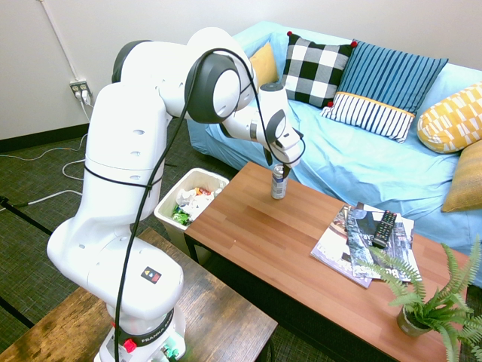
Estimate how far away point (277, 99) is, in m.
0.825
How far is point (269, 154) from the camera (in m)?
1.079
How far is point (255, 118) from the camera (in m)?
0.809
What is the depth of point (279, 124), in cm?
80.8
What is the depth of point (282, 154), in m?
0.961
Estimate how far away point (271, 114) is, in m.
0.806
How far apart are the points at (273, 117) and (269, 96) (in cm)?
6.5
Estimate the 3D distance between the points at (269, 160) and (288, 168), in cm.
9.9
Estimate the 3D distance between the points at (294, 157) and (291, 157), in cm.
1.4
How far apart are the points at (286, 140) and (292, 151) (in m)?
0.040
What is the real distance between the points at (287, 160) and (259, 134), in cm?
18.1
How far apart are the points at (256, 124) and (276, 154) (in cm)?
21.6
